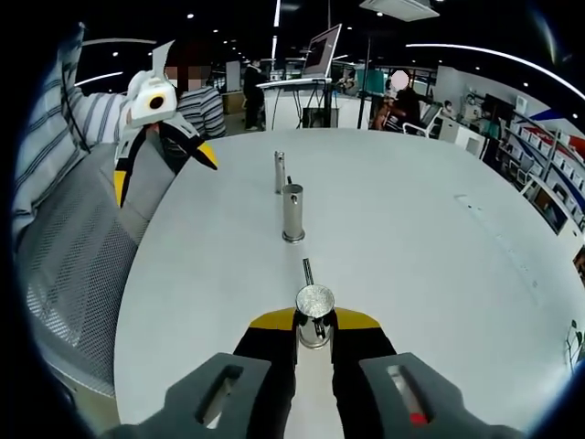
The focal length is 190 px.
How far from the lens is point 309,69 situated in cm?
67.3

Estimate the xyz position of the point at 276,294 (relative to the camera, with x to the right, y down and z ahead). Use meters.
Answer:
(-0.026, 0.065, 0.170)

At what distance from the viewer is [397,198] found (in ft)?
0.968

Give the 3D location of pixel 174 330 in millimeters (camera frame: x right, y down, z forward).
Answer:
(-122, 99, 129)

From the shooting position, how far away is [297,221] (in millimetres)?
203

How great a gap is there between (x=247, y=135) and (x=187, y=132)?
0.334 m

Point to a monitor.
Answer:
(322, 49)

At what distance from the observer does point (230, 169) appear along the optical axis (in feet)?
1.185

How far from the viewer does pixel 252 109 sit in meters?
3.369

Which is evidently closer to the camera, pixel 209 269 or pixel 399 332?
pixel 399 332

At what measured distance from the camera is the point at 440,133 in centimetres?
255.3

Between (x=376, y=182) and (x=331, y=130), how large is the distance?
35.7cm

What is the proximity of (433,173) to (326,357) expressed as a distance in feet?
1.526

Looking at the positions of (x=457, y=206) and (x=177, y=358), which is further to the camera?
(x=457, y=206)

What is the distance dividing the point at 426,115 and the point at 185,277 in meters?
2.639

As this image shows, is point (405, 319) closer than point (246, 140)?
Yes

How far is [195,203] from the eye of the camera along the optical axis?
27.6 cm

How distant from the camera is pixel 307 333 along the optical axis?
111 mm
